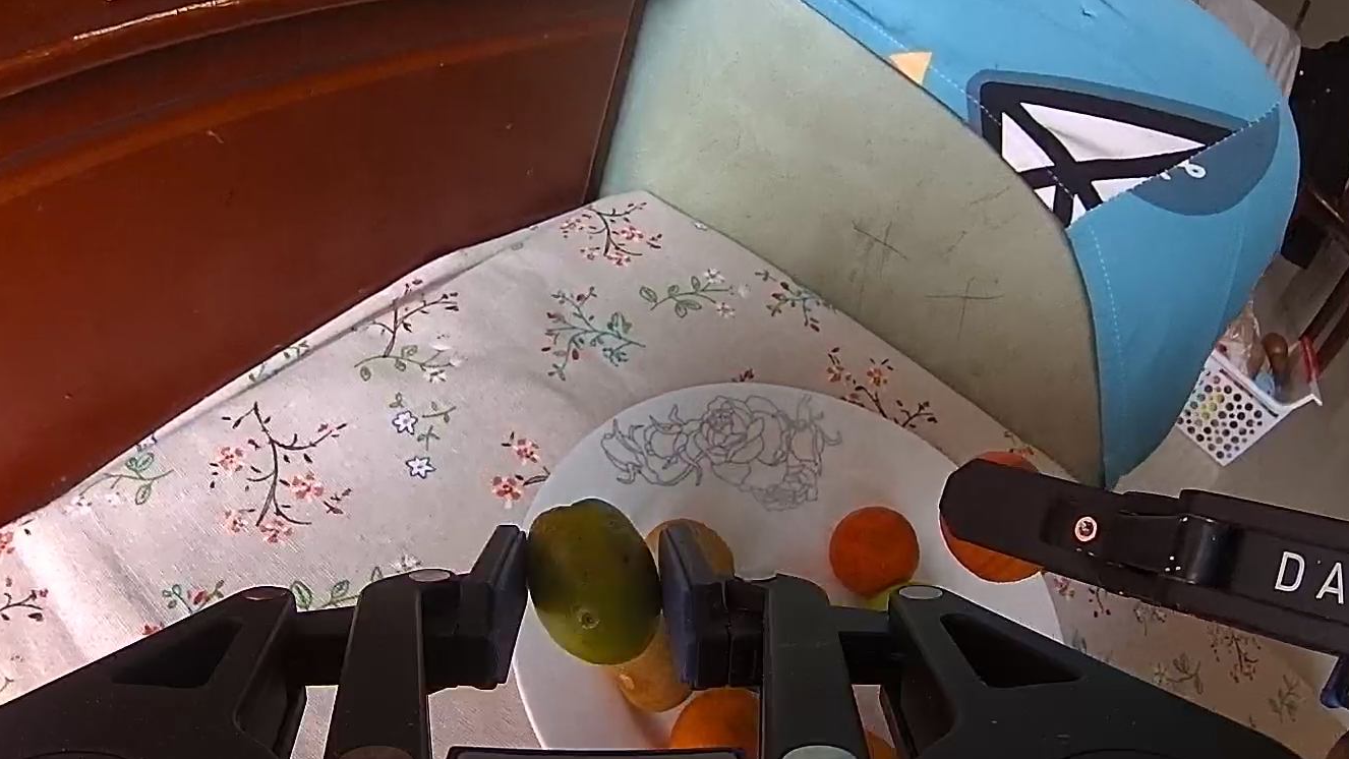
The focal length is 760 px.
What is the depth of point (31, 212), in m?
0.165
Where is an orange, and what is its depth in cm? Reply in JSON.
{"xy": [872, 540], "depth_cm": 24.0}
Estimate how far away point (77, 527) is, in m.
0.202
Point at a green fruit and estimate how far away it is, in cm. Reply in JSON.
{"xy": [595, 582], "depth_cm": 13.3}
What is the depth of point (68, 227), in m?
0.179
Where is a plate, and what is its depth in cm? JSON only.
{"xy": [764, 463], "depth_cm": 28.5}
